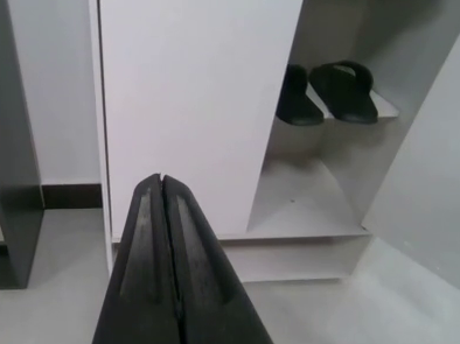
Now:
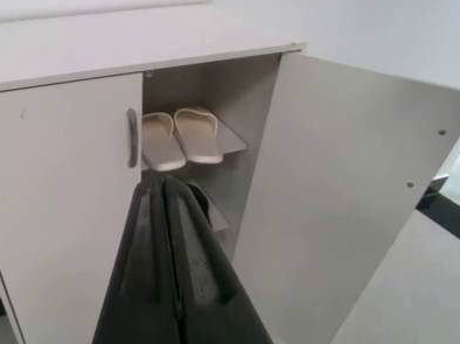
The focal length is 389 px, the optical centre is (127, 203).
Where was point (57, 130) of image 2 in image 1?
out of view
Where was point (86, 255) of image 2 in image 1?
[211, 75]
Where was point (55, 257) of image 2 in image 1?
[173, 62]
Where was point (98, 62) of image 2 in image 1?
out of view
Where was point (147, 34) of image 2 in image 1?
out of view
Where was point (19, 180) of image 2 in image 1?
out of view
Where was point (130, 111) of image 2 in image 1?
out of view
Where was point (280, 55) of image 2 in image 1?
out of view
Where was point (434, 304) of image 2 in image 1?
out of view
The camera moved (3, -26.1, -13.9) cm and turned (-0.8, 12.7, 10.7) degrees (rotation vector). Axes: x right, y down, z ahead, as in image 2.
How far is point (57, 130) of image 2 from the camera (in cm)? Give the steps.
In image 1: out of view, so can't triangulate
Depth by eye ≈ 47.7 cm
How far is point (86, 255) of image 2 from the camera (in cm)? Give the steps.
In image 1: (211, 75)
Lens distortion: small
Without the rotation = (211, 75) rotated by (0.8, -12.7, -10.7) degrees = (99, 66)
Shift in y = 66 − 255 = -189 px
Pixels from centre = 66 − 203 = -137 px
Depth = (focal length × move down − pixels from centre × move ahead) / shift = (389 × (-26.1) − (-137) × (-13.9)) / (-189) = (-10152.9 − 1904.3) / (-189) = -12057.2 / (-189) = 63.8 cm
